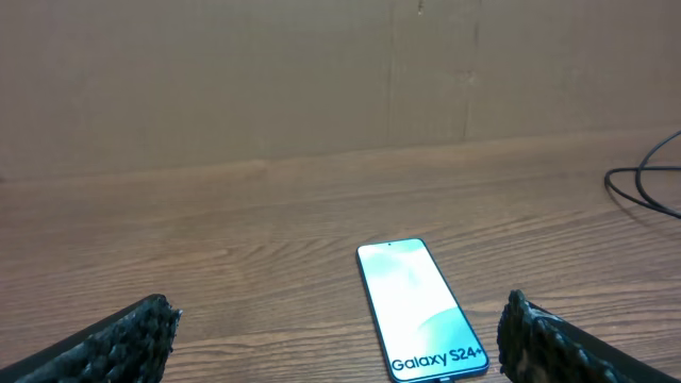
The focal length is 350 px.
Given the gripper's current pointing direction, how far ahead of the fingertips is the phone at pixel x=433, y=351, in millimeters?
111

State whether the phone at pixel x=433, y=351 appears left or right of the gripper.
right

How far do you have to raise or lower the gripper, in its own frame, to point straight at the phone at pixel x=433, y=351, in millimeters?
151 down

